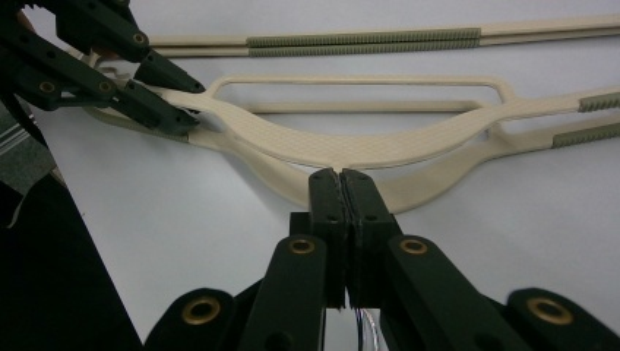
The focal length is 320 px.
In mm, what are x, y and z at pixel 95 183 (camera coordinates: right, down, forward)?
(-129, 5, 190)

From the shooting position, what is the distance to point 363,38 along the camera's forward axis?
20.5 centimetres

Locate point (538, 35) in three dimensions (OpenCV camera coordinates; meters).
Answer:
(0.136, -0.083, 0.187)

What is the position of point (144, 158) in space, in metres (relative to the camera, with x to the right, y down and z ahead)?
(-0.101, -0.010, 0.193)

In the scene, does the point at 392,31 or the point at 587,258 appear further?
the point at 392,31

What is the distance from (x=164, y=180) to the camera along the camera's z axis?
0.603 ft

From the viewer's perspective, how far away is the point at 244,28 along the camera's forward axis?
23.1cm

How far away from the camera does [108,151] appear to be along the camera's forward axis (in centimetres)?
19.9

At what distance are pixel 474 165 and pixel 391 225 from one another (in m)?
0.105

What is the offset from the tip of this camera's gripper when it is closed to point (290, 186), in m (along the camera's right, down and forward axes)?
(-0.019, -0.001, 0.052)

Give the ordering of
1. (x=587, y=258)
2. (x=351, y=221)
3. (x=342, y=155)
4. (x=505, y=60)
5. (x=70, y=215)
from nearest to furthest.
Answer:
(x=351, y=221)
(x=342, y=155)
(x=587, y=258)
(x=505, y=60)
(x=70, y=215)

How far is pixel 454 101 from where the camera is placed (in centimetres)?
17.7

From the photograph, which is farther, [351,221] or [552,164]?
[552,164]

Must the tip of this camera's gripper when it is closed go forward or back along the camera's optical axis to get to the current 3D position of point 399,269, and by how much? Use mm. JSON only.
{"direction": "back", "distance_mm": 49}

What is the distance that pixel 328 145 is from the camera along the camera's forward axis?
0.115 meters

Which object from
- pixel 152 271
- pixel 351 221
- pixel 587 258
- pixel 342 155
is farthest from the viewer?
pixel 152 271

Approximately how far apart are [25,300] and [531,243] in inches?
12.80

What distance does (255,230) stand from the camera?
0.162m

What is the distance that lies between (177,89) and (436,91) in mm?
145

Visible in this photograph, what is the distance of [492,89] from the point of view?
17.8 cm

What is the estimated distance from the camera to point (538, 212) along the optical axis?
145 millimetres

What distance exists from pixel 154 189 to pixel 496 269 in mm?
180

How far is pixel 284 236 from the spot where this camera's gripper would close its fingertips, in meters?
0.056

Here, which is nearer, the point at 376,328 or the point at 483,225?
the point at 376,328

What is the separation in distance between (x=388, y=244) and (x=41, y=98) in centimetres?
15.8

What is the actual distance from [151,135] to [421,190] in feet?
0.538

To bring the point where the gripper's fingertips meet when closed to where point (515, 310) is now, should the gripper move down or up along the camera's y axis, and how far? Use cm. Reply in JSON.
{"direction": "down", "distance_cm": 1.7}
